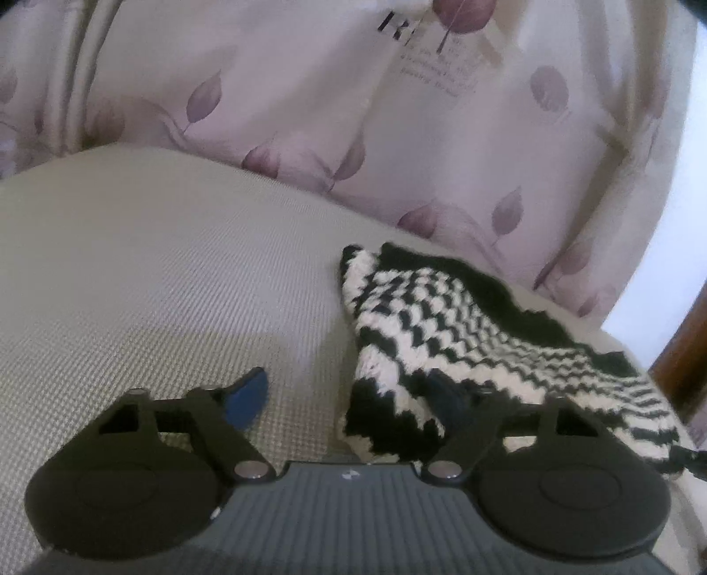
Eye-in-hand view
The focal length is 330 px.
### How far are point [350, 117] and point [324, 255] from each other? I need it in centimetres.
About 22.3 cm, straight-line.

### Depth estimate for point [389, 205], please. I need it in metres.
Approximately 0.462 m.

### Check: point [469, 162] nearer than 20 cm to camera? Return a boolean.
false

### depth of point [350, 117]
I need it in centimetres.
About 39.3 cm.

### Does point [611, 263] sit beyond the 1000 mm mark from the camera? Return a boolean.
false

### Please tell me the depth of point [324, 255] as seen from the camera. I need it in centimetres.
Somewhere near 29.5 cm.

